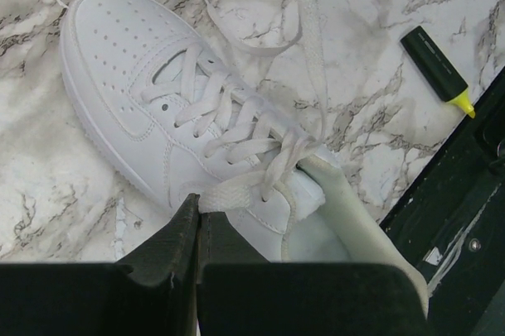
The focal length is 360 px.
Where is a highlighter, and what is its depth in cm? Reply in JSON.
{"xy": [437, 70], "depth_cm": 33.0}
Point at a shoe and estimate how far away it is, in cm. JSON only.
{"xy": [140, 70], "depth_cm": 21.2}
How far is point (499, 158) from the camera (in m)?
0.34
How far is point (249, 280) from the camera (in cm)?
3.3
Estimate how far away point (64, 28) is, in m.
0.23
